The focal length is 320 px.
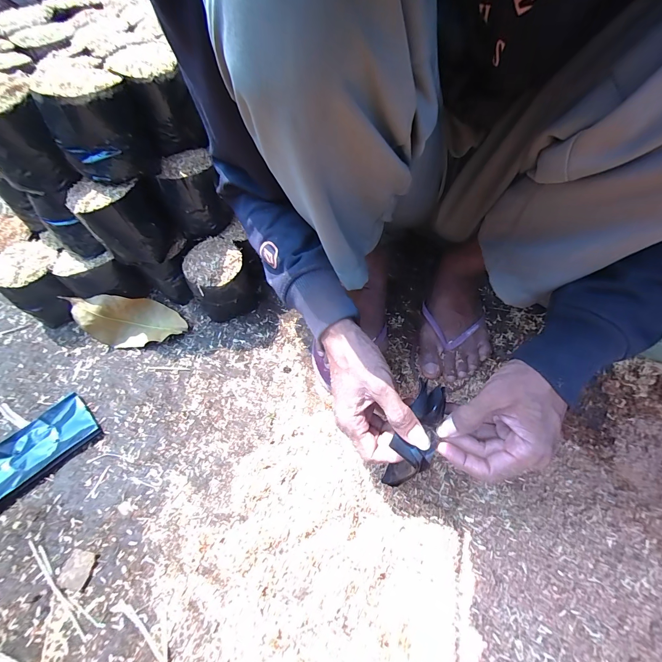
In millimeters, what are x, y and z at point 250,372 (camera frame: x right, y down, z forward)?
(-126, 64, 499)

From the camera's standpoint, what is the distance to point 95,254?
0.480 meters

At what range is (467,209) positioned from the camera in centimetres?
37.0

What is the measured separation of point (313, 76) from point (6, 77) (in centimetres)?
44.5

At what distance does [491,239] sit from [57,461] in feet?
2.016

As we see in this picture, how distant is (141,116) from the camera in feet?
1.255

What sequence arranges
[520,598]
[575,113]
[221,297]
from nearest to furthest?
[575,113], [520,598], [221,297]

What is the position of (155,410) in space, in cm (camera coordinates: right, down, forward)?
(-25.6, 11.6, 47.2)

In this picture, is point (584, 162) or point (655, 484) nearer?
point (584, 162)

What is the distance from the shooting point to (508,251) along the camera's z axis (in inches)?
12.85

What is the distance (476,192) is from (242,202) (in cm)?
26.5

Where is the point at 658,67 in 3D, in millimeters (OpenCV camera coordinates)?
(161, -129, 151)

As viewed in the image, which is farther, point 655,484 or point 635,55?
point 655,484

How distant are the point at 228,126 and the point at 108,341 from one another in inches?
16.78

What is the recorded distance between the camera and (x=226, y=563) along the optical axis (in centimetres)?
37.0

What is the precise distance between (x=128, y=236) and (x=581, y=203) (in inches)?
19.80

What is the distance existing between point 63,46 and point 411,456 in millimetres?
724

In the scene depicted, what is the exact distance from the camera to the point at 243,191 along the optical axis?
0.360 m

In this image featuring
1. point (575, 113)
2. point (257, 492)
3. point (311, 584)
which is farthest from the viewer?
point (257, 492)

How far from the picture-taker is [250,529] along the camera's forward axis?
15.21 inches

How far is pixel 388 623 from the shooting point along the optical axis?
0.330 meters

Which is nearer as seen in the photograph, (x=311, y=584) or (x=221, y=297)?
(x=311, y=584)

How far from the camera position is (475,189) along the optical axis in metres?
0.343
